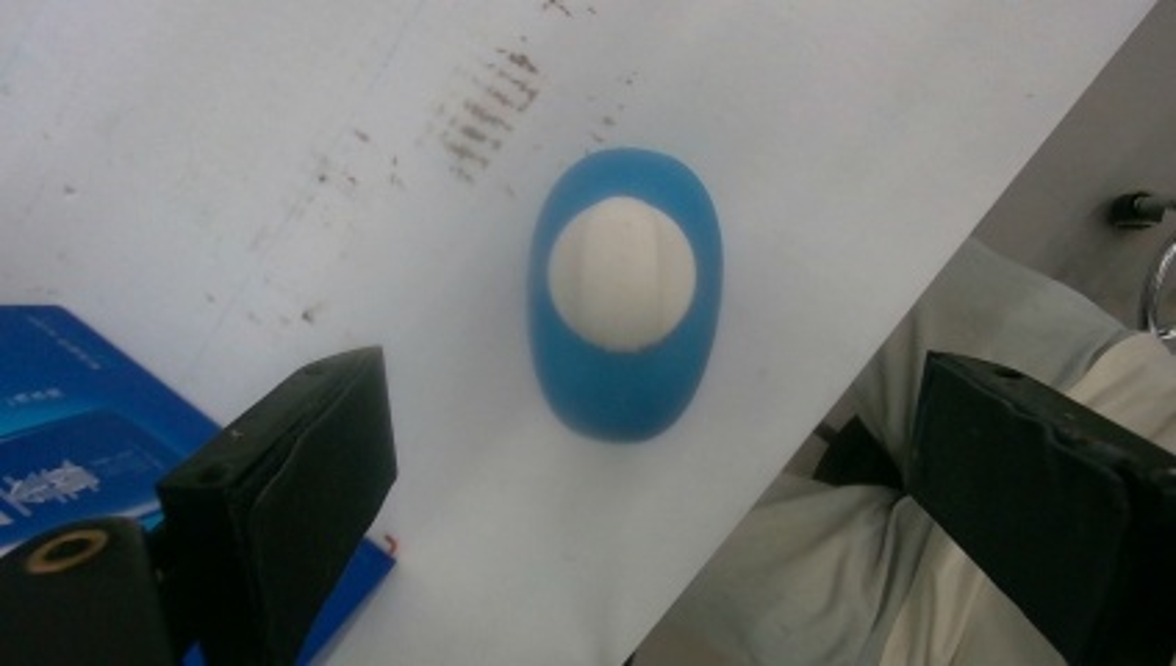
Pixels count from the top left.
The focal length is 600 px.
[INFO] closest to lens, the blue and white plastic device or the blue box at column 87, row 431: blue and white plastic device
